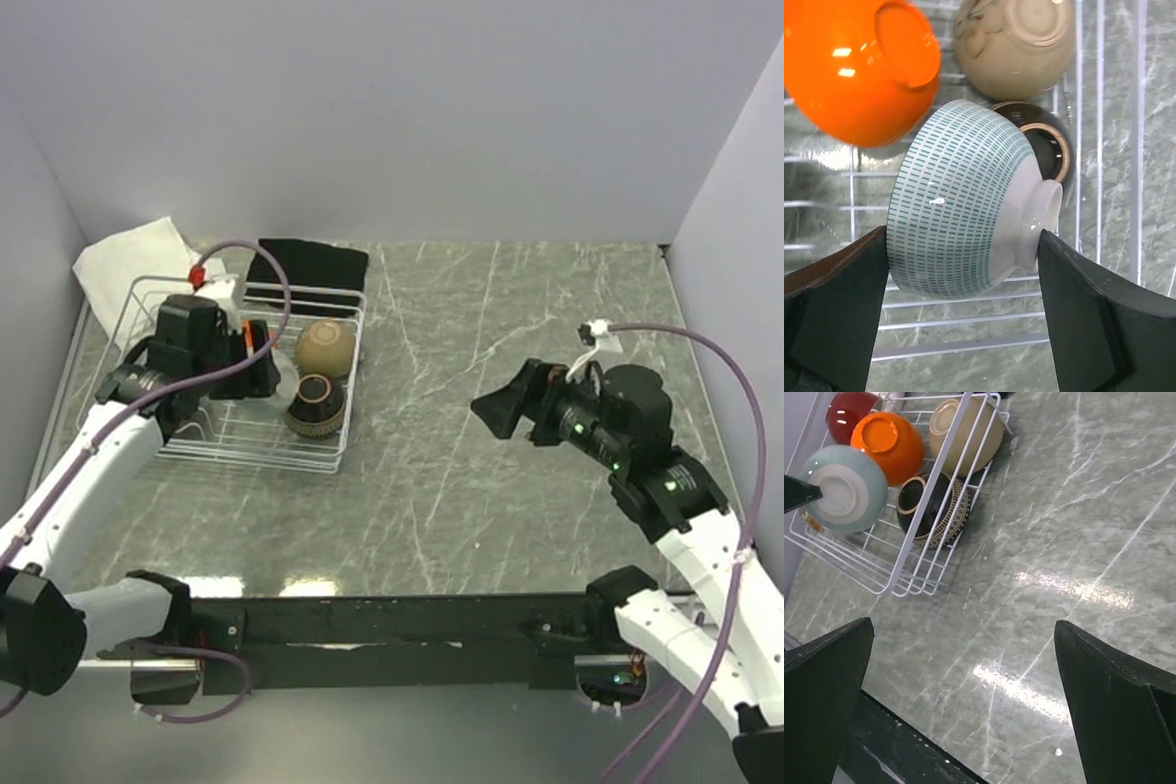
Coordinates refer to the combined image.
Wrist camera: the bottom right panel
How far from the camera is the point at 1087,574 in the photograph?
354 millimetres

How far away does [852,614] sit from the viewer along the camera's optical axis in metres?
0.579

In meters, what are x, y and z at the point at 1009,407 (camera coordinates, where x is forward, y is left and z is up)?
(0.468, -0.042, 0.266)

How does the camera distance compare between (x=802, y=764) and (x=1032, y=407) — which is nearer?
(x=802, y=764)

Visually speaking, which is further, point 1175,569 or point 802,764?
point 1175,569

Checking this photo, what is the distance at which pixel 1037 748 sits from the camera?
1.134ft

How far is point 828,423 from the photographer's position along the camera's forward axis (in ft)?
1.759

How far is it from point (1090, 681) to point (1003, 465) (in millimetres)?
402

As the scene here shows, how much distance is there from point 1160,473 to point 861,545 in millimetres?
498

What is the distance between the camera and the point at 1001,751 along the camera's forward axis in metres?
0.367

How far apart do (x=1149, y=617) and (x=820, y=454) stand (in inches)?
15.96

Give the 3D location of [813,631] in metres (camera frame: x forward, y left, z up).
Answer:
(0.640, 0.337, -0.089)

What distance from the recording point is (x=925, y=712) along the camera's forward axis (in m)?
0.441

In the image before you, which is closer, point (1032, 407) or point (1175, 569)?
point (1175, 569)

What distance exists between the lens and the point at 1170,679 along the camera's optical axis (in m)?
0.082

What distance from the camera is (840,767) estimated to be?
0.508 meters

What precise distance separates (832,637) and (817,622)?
597mm
